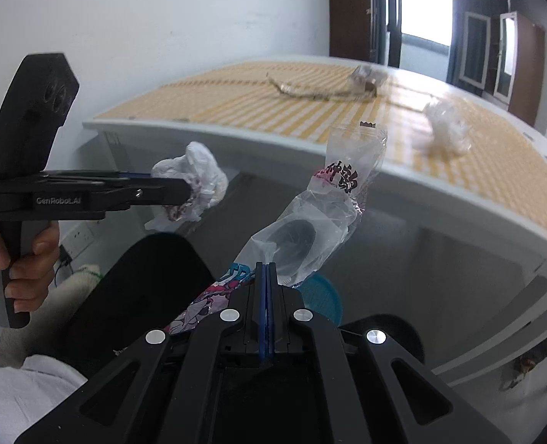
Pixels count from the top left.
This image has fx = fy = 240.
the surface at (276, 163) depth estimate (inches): 10.4
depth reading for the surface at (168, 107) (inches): 15.9
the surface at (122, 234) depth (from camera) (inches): 30.5
